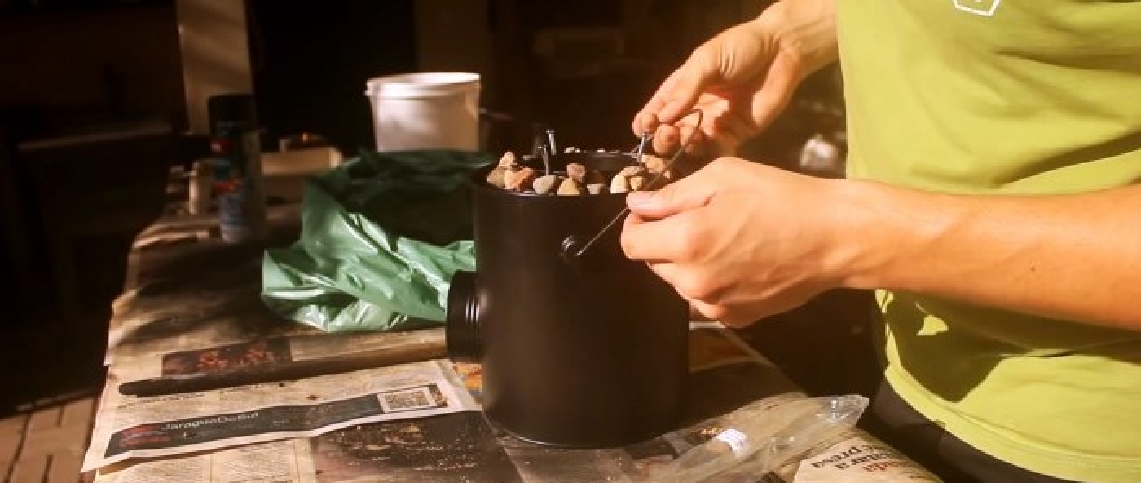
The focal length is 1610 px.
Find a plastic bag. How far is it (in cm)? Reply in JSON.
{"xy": [377, 243], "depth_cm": 151.4}
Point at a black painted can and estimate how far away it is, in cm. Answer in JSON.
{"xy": [566, 320], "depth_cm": 114.9}
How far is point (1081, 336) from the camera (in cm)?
109.3
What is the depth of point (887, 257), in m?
1.025
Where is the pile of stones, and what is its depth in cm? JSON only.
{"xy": [579, 178], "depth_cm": 116.6}
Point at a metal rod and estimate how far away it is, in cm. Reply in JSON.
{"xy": [647, 186], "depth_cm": 114.7}
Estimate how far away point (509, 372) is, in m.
1.185
